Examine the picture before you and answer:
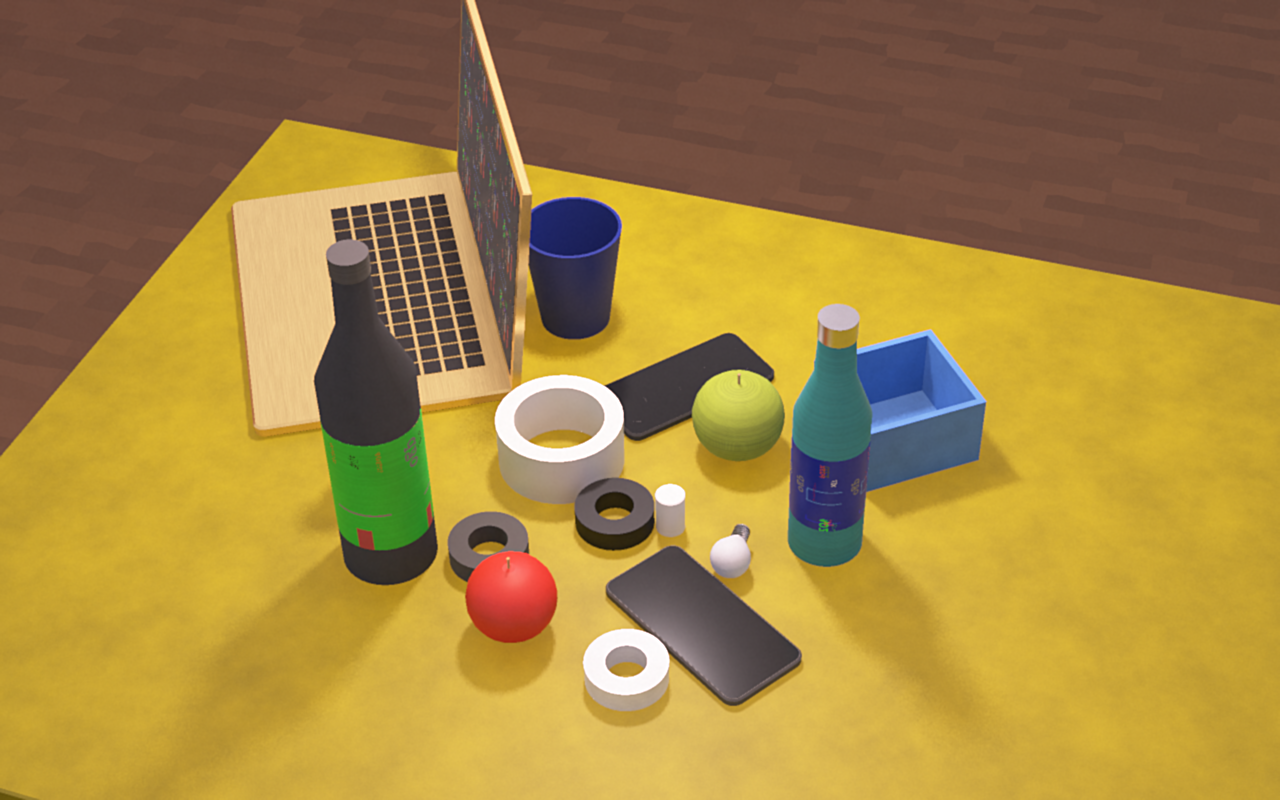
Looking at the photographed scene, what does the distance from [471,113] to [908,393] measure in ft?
1.572

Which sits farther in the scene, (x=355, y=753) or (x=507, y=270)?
(x=507, y=270)

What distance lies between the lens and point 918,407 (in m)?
1.712

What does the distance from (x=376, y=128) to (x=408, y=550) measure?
1.998 m

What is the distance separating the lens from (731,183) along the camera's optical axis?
3303 millimetres

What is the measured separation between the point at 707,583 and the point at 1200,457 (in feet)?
1.442

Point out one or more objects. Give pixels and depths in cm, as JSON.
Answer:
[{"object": "phone", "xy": [704, 625], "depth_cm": 152.3}, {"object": "cylinder", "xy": [670, 510], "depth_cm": 158.4}]

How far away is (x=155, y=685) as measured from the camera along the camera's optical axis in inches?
59.02

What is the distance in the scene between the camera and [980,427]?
64.58 inches

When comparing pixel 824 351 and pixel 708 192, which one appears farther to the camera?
pixel 708 192

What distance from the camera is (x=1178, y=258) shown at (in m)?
3.131

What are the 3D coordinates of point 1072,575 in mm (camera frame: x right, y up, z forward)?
(340, -138, 1566)

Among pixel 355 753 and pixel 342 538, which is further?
pixel 342 538

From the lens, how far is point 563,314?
1.769 meters

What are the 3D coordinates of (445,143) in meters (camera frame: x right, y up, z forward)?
(-0.333, 0.439, 3.406)

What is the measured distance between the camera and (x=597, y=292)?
1.756 metres

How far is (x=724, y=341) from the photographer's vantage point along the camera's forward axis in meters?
1.774

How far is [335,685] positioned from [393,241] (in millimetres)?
533
